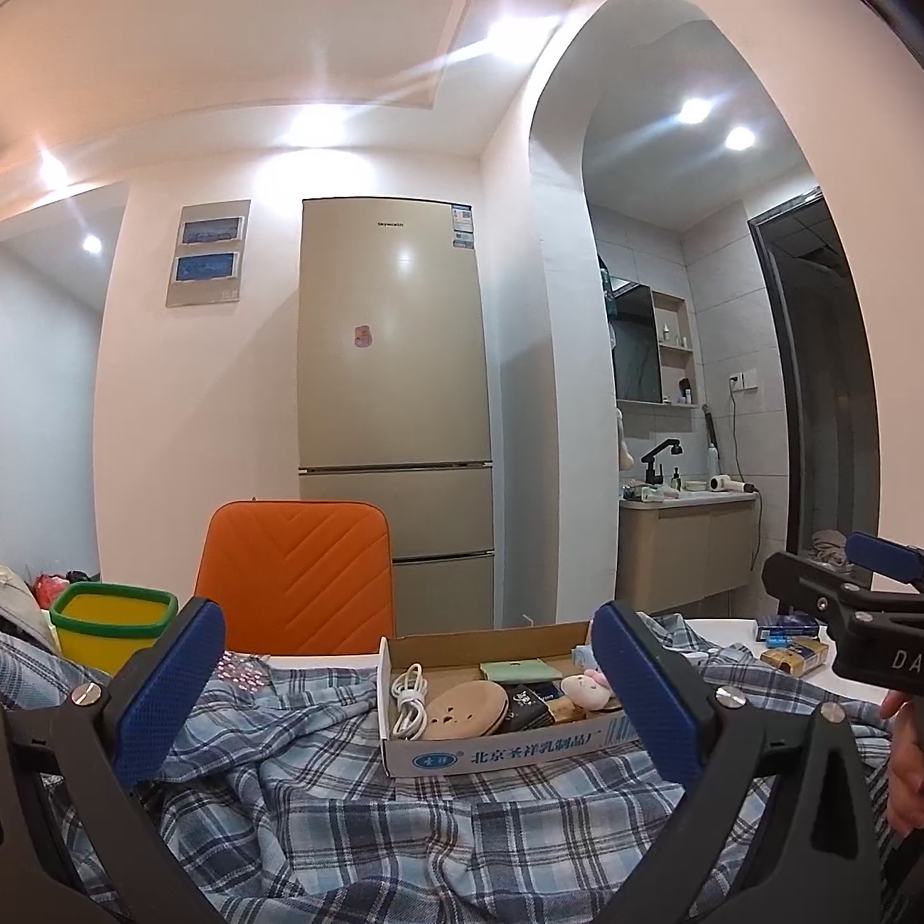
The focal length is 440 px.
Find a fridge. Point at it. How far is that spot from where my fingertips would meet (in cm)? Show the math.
Where the fingertips would meet: pixel (404, 588), depth ≈ 13.1 cm
Fridge: pixel (393, 412), depth ≈ 114.0 cm
Forward = object depth − fingertip depth = 114.0 − 13.1 = 100.9 cm
Right of the fingertips ≈ -3.0 cm
Down from the fingertips ≈ -19.7 cm
Distance = √(forward² + right² + down²) = √(100.9² + (-3.0)² + (-19.7)²) = 102.8 cm
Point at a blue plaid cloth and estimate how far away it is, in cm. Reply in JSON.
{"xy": [274, 800], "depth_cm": 21.5}
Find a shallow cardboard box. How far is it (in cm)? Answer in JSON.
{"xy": [448, 659], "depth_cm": 44.5}
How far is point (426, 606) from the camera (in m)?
1.155
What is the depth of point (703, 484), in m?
1.764
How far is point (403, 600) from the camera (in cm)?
114.4
